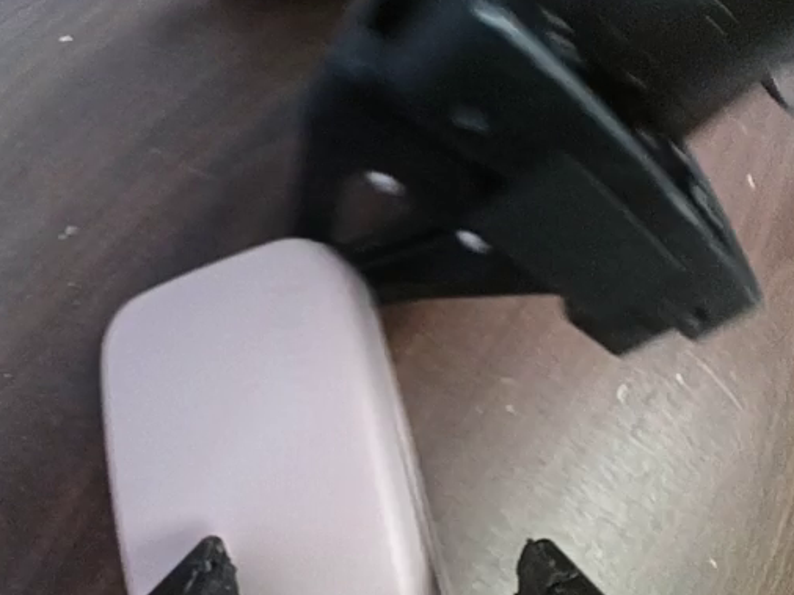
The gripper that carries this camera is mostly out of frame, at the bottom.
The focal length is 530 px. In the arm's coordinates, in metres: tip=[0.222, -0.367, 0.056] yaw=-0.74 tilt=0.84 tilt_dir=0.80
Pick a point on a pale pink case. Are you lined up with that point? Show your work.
Pale pink case: pixel (256, 427)
Going straight down, the gripper lands at: (378, 570)
Error right in the image ~ -0.025 m
Error up in the image ~ 0.029 m
Image right, in the arm's axes = (cos(yaw), sin(yaw)) = (cos(-0.74), sin(-0.74)) = (0.738, -0.674)
Image up, in the arm's axes = (-sin(yaw), cos(yaw)) = (0.674, 0.738)
Move = error right * image right + error up * image up = -0.025 * (0.738, -0.674) + 0.029 * (0.674, 0.738) = (0.001, 0.038) m
Goal = tip + move = (0.222, -0.367) + (0.001, 0.038) = (0.223, -0.329) m
Distance to move = sqrt(0.001**2 + 0.038**2) = 0.038 m
Lined up (within 0.02 m)? 0.038 >= 0.02, so no
